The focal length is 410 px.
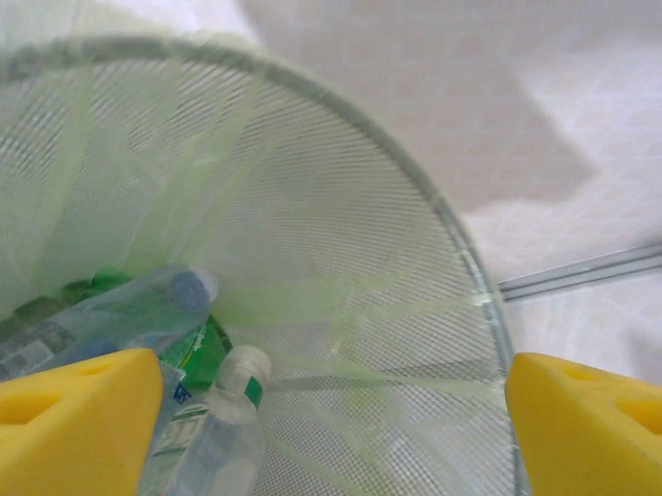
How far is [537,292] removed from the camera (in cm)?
76.7

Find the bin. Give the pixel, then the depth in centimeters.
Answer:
(455,238), 21.6 centimeters

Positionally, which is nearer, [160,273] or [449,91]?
[160,273]

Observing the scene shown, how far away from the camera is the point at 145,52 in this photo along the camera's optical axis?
0.421ft

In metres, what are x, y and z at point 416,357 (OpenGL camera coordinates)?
(0.052, -0.067, -0.243)

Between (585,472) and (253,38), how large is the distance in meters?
0.407

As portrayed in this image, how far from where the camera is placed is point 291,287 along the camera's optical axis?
30.7 centimetres

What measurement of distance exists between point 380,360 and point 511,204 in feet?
1.313

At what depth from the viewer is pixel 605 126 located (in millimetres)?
423

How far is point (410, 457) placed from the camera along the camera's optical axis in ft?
0.752

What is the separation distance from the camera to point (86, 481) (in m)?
0.069

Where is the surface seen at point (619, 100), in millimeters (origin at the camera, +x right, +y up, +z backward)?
(284, 143, -393)

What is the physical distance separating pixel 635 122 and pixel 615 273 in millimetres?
341

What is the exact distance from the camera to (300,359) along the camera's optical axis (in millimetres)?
324

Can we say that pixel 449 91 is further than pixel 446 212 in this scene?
Yes

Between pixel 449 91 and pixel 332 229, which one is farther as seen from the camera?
pixel 449 91

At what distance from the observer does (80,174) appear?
0.160 meters

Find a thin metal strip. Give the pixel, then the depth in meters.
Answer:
(579,273), 0.705 meters

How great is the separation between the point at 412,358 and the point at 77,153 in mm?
201
